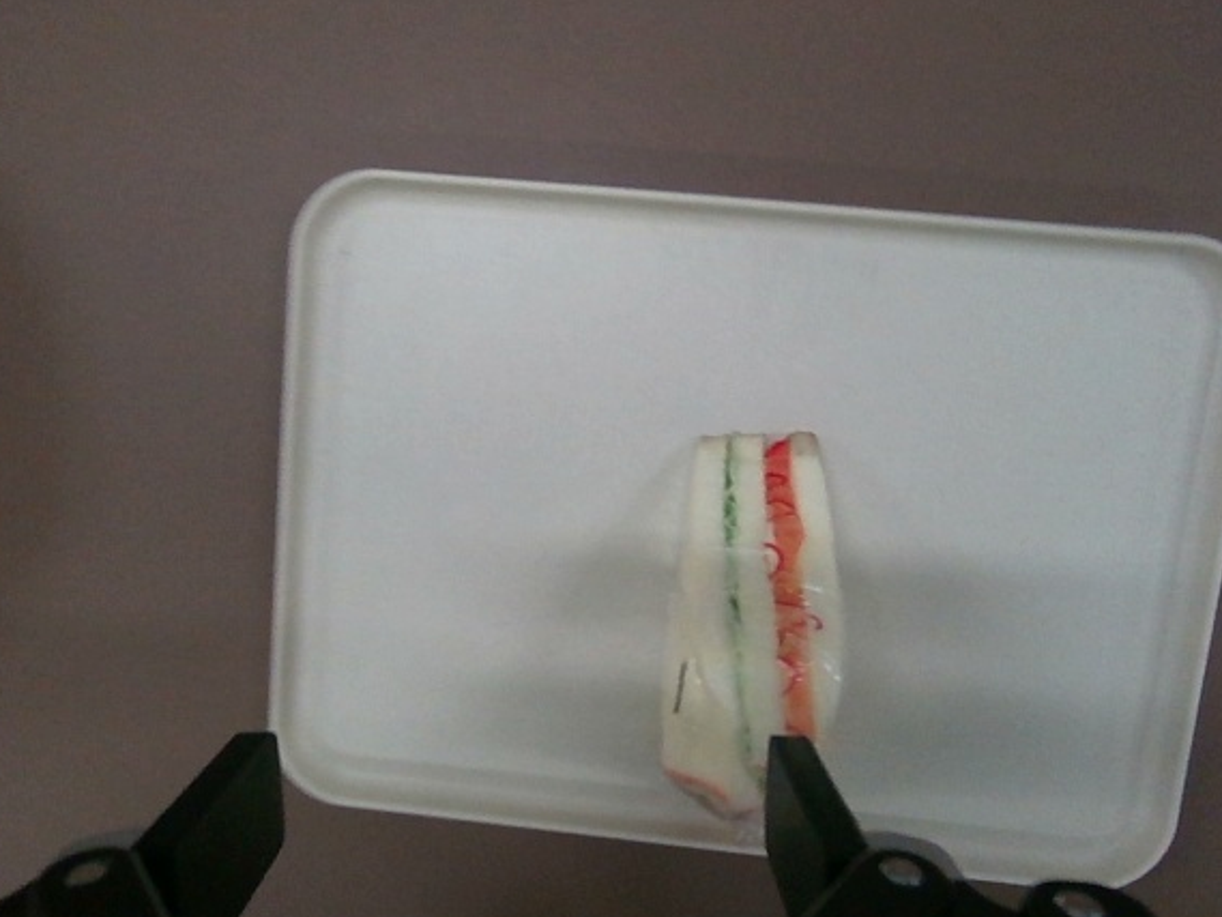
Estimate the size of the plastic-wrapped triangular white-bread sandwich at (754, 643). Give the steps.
Physical span ≈ 13.7 cm
Edges: (743, 816), (768, 438)
Apparent span = √((768 − 743)² + (816 − 438)²) = 379 px
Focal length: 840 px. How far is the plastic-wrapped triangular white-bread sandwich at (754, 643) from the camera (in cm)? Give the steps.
Distance = focal length × physical span / apparent span = 840 × 13.7 / 379 = 30.4 cm
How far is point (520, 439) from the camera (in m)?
0.34
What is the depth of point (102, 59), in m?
0.34
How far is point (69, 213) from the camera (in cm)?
34.9
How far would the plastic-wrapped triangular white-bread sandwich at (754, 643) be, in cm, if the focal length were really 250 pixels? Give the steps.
Distance = focal length × physical span / apparent span = 250 × 13.7 / 379 = 9.0 cm
